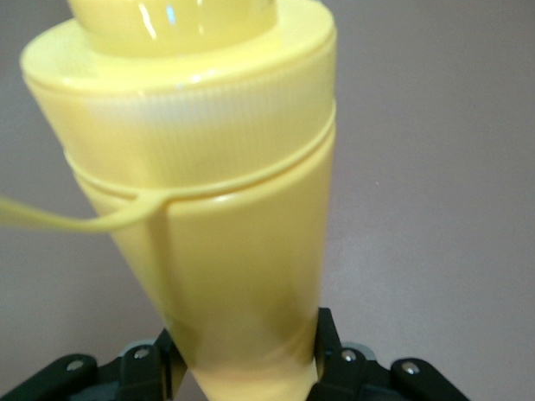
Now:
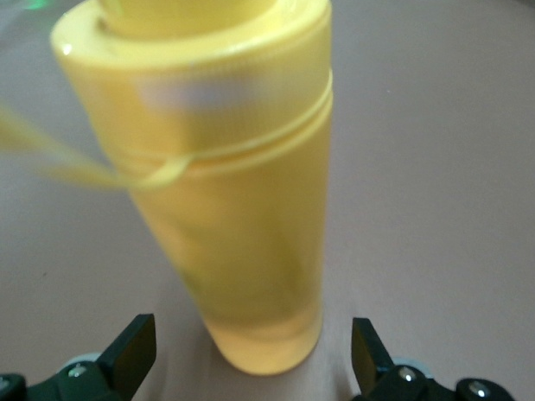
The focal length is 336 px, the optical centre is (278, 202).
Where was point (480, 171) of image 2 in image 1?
[430, 300]
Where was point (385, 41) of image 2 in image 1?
[384, 86]
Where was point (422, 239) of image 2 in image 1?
hidden
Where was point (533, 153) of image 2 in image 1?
[479, 281]
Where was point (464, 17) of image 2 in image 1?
[480, 40]
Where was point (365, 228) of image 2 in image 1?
hidden
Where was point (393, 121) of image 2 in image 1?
[372, 228]
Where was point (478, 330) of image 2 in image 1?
out of view
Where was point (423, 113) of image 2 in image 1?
[400, 219]
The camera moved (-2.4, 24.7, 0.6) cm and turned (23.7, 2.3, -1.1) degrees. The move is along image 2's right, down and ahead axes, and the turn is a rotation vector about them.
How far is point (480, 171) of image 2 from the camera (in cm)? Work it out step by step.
Same point in image 1: (430, 300)
Lens distortion: small
Corrected for the turn = (430, 300) rotated by (-23.7, -2.3, 1.1) degrees = (446, 483)
Shift in y = 483 - 171 = 312 px
Pixels from centre = 483 - 202 = 281 px
Depth = (focal length * move down - pixels from centre * move ahead) / shift = (336 * 24.7 - 281 * 0.6) / 312 = (8299.2 - 168.6) / 312 = 8130.6 / 312 = 26.1 cm
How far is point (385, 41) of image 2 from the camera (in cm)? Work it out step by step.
Same point in image 1: (384, 86)
Lens distortion: small
Corrected for the turn = (384, 86) rotated by (-23.7, -2.3, 1.1) degrees = (365, 232)
Shift in y = 232 - 41 = 191 px
Pixels from centre = 232 - 202 = 30 px
Depth = (focal length * move down - pixels from centre * move ahead) / shift = (336 * 24.7 - 30 * 0.6) / 191 = (8299.2 - 18) / 191 = 8281.2 / 191 = 43.4 cm
